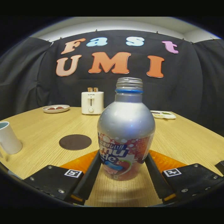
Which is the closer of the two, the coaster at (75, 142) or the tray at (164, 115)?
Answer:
The coaster.
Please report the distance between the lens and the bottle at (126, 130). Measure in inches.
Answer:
Roughly 3.7 inches.
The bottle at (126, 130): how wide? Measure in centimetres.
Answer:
Roughly 6.4 centimetres.
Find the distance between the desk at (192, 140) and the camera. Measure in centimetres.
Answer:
Roughly 29.6 centimetres.
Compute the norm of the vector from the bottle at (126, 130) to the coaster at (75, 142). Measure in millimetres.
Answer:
Roughly 237 millimetres.
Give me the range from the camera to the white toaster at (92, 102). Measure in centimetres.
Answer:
Roughly 61.9 centimetres.
